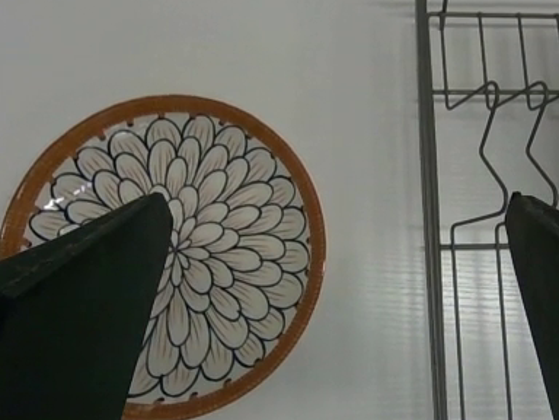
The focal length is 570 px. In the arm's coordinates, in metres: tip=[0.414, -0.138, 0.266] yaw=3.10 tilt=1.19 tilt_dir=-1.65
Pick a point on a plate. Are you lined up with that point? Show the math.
Plate: at (243, 267)
Spot straight below the gripper: (321, 278)
Offset right in the picture ~ -0.052 m
Offset up in the picture ~ 0.009 m
Picture right, in the arm's axes = (cos(yaw), sin(yaw)) = (cos(3.10), sin(3.10)) = (-0.999, 0.042)
Picture up, in the arm's axes = (-sin(yaw), cos(yaw)) = (-0.042, -0.999)
Move = offset right * picture right + offset up * picture up = -0.052 * (-0.999, 0.042) + 0.009 * (-0.042, -0.999) = (0.052, -0.011) m
New position = tip + move = (0.414, -0.138) + (0.052, -0.011) = (0.466, -0.149) m
Length of the move = sqrt(0.052**2 + (-0.011)**2) = 0.053 m
Lined up (within 0.02 m)? 0.053 >= 0.02, so no
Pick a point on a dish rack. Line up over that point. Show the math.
Dish rack: at (545, 10)
Spot straight below the gripper: (321, 278)
Offset right in the picture ~ 0.178 m
Offset up in the picture ~ 0.208 m
Picture right, in the arm's axes = (cos(yaw), sin(yaw)) = (cos(3.10), sin(3.10)) = (-0.999, 0.042)
Picture up, in the arm's axes = (-sin(yaw), cos(yaw)) = (-0.042, -0.999)
Move = offset right * picture right + offset up * picture up = 0.178 * (-0.999, 0.042) + 0.208 * (-0.042, -0.999) = (-0.187, -0.200) m
New position = tip + move = (0.414, -0.138) + (-0.187, -0.200) = (0.227, -0.338) m
Length of the move = sqrt((-0.187)**2 + (-0.200)**2) = 0.274 m
Lined up before moving (within 0.02 m)? 0.274 >= 0.02, so no
